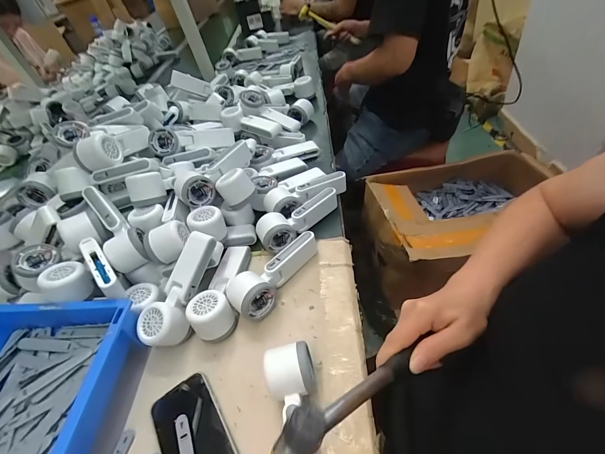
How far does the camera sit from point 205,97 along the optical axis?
2.793 ft

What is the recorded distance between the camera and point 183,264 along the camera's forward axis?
45.2 centimetres

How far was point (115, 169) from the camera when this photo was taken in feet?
1.72

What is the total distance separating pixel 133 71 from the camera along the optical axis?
4.714ft

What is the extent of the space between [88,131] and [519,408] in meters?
0.80

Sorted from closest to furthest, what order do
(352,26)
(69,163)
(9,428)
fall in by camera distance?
(9,428), (69,163), (352,26)

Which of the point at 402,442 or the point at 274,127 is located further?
the point at 274,127

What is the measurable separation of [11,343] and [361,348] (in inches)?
19.22

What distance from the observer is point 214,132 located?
64.1cm

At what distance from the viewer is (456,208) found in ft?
3.28

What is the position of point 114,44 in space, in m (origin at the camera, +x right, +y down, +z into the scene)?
(-0.962, -0.935, 1.550)

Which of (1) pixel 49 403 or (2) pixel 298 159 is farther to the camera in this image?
(2) pixel 298 159

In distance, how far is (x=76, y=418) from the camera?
34.0cm

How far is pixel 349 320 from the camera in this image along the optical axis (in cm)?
42.8

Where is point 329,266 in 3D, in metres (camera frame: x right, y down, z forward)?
(0.044, 0.064, 0.497)

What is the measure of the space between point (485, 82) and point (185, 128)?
6.151 ft

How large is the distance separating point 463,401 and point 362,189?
2.829 feet

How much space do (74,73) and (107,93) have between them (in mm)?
496

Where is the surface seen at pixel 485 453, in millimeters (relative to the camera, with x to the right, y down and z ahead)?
(205, 253, 339)

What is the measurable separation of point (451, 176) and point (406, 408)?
32.26 inches

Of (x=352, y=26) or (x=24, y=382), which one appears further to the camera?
(x=352, y=26)

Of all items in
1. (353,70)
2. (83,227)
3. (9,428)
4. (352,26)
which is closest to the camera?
(9,428)

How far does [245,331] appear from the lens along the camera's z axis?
444 millimetres
